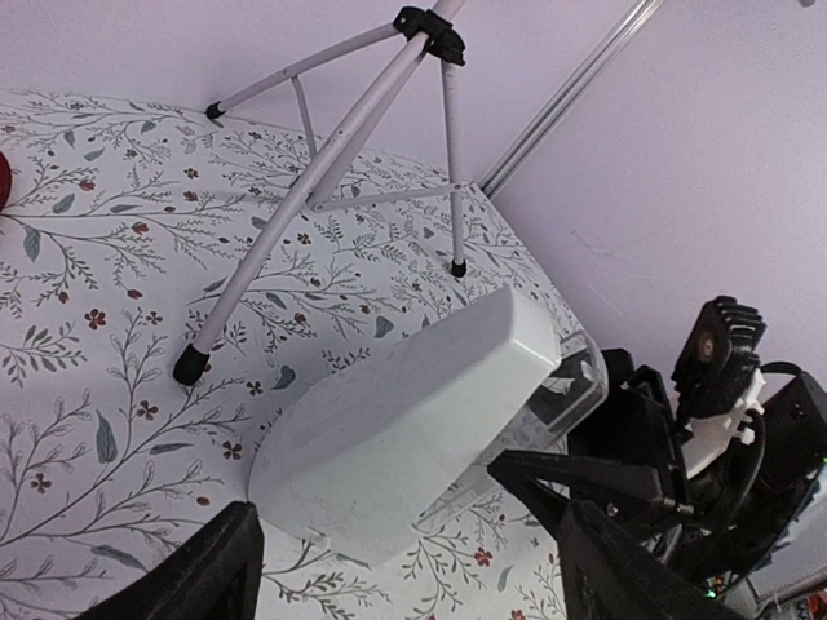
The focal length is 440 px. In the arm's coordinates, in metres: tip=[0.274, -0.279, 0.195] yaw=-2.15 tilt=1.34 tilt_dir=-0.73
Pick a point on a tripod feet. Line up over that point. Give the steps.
Tripod feet: at (190, 364)
Spot straight below the gripper: (224, 601)
Error right in the image ≈ -0.063 m
Error up in the image ≈ 0.136 m
Image right, in the arm's axes = (cos(yaw), sin(yaw)) = (cos(-2.15), sin(-2.15)) = (-0.547, -0.837)
Image up, in the arm's axes = (-sin(yaw), cos(yaw)) = (0.837, -0.547)
Move = error right · image right + error up · image up = -0.063 · (-0.547, -0.837) + 0.136 · (0.837, -0.547) = (0.148, -0.022) m
New position = tip + move = (0.274, -0.279) + (0.148, -0.022) = (0.422, -0.301) m
Distance to move = √(0.148² + (-0.022)²) = 0.150 m
Already lined up (within 0.02 m)? 0.150 ≥ 0.02, so no
